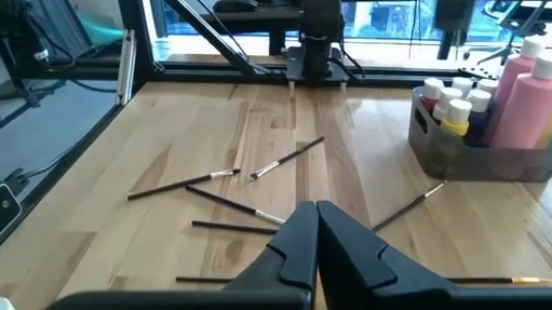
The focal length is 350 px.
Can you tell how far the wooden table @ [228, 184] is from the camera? 47 cm
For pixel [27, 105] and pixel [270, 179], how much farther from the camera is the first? 197 cm
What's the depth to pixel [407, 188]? 46 cm
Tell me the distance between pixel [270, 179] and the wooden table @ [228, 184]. 6 cm
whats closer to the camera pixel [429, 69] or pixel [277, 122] Pixel [277, 122]
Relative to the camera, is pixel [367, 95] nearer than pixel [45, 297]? No
